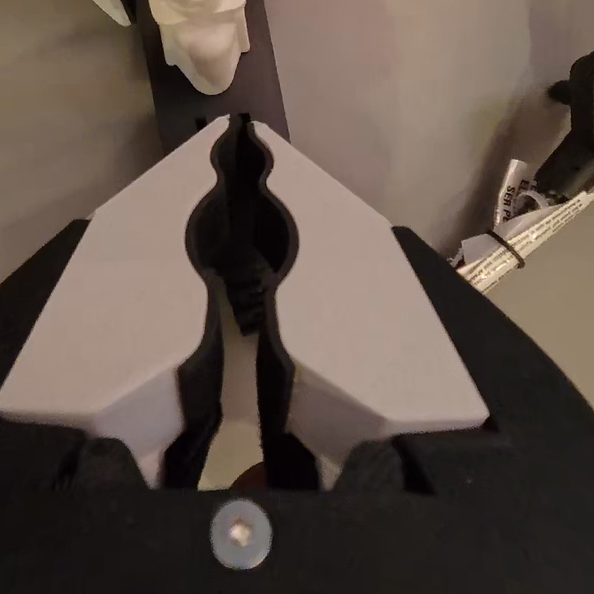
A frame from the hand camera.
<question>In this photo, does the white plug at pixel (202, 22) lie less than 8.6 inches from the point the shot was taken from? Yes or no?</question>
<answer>yes</answer>
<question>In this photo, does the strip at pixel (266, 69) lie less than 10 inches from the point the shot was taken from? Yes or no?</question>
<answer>yes</answer>
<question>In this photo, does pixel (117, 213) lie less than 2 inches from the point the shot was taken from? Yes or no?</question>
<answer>no</answer>
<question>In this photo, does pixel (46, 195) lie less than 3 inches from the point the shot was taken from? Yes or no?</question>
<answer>no</answer>
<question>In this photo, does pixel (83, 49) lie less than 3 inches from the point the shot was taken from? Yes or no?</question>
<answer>no</answer>
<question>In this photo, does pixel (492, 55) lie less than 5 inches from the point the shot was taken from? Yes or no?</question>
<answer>no</answer>
